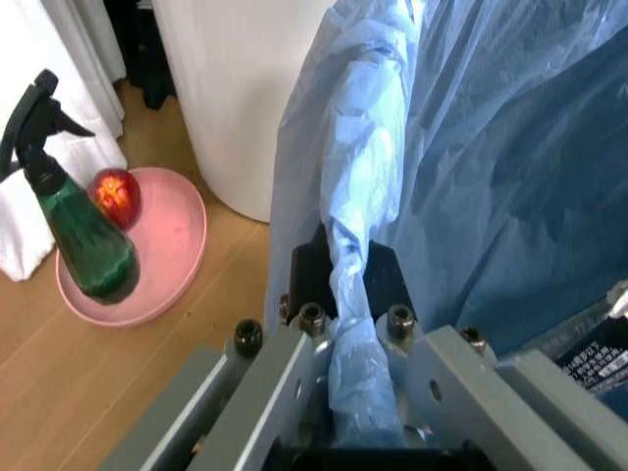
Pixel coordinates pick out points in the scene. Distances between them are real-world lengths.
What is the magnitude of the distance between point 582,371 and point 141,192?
56.0cm

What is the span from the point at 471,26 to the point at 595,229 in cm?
12.6

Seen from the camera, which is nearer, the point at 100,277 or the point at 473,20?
the point at 473,20

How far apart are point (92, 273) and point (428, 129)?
16.45 inches

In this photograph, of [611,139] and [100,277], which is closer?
[611,139]

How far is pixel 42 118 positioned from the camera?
30.9cm

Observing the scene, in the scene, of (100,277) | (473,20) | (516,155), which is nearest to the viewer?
(473,20)

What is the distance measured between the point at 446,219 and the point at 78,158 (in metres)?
0.493

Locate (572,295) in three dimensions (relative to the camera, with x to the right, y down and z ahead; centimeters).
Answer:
(17.4, 2.9, 20.6)

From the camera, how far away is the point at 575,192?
19.9cm

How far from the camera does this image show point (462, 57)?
179mm

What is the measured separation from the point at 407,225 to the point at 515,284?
0.084 meters

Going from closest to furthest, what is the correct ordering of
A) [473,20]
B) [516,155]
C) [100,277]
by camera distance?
[473,20], [516,155], [100,277]

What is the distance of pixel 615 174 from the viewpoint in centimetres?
18.2

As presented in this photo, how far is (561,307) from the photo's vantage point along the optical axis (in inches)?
8.22

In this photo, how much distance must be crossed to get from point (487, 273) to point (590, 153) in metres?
0.081

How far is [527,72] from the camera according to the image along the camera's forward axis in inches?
7.02

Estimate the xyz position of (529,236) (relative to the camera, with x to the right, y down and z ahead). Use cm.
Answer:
(15.4, 0.0, 21.8)

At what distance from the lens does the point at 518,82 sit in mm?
181

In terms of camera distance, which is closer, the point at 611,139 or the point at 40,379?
the point at 611,139

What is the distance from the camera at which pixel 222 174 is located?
486 mm

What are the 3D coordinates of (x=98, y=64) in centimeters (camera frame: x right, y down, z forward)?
(-34.4, -21.1, 51.1)

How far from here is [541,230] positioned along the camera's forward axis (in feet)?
0.704
